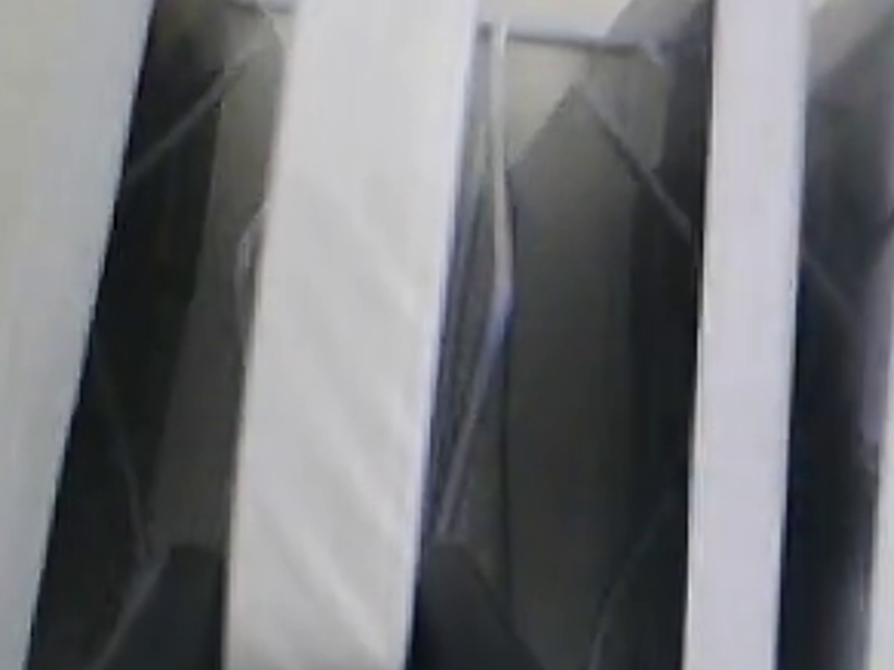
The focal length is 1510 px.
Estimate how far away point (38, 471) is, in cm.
18.6
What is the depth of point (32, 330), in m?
0.188
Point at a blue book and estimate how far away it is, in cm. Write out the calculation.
Pixel: (367, 133)
Edges: (255, 302), (442, 323)
Span in pixels = sqrt((442 - 255)**2 + (323 - 302)**2) = 188 px
Real span ~ 1.2 cm
Distance = focal length * real span / span in pixels = 1510 * 1.2 / 188 = 9.6 cm
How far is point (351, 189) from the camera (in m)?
0.097
